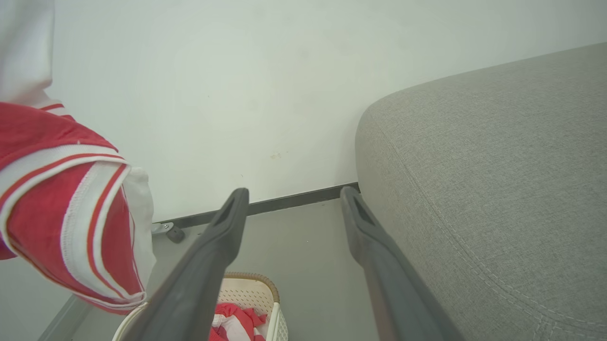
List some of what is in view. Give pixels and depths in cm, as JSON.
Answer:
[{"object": "basket", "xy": [279, 321], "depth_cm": 38.1}]

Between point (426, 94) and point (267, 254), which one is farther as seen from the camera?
point (267, 254)

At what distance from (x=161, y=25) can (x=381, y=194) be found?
578 millimetres

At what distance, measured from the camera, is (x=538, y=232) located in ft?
0.57

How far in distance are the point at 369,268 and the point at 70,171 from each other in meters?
0.19

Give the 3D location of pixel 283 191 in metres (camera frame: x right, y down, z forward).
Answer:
(-0.069, 0.010, 0.744)

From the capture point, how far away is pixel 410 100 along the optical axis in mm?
417

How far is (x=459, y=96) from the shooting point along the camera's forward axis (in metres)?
0.36

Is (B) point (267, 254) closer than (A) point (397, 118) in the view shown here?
No

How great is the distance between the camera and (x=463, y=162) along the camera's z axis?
25.4 cm

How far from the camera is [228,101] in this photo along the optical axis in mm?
577

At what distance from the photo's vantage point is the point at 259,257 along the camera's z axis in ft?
2.14

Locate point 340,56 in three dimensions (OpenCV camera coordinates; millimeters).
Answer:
(79, -298, 513)

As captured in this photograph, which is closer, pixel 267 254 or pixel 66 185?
pixel 66 185

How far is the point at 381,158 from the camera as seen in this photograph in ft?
1.21

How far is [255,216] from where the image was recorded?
2.594 ft

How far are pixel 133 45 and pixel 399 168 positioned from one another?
2.064 ft

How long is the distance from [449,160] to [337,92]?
1.208ft
